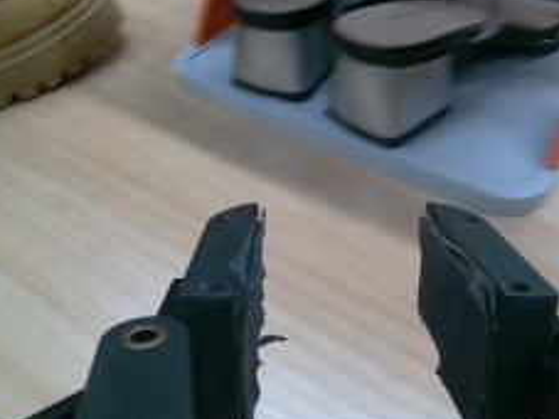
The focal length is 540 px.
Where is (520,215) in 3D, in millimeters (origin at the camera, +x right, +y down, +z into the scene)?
(111, 3, 243)

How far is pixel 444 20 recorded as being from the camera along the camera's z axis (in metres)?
0.26

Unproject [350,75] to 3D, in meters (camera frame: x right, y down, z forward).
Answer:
(0.035, -0.065, 0.260)

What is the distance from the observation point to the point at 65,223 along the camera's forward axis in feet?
0.89

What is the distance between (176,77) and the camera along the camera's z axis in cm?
35.7

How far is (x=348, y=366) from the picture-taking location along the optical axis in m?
0.20

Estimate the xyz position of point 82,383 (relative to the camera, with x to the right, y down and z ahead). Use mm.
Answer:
(-75, 67, 206)

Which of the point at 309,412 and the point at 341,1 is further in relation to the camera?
the point at 341,1

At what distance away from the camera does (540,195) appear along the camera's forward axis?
0.24 metres

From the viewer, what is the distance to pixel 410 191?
26.3cm

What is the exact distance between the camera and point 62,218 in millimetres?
272

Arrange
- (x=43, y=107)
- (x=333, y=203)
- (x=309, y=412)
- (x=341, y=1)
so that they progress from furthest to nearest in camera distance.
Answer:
(x=43, y=107)
(x=341, y=1)
(x=333, y=203)
(x=309, y=412)

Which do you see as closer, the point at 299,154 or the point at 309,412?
the point at 309,412

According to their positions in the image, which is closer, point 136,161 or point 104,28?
point 136,161

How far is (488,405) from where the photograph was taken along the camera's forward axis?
0.08 metres

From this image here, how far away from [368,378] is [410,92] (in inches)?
5.35

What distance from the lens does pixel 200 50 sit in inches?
14.11

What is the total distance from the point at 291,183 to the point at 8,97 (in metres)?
0.20

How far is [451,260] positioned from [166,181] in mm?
218

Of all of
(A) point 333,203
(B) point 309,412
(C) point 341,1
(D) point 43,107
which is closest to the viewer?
(B) point 309,412

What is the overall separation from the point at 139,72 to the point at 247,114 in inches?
3.80

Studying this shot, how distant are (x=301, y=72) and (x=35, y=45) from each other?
172 mm

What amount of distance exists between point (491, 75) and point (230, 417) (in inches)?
11.41
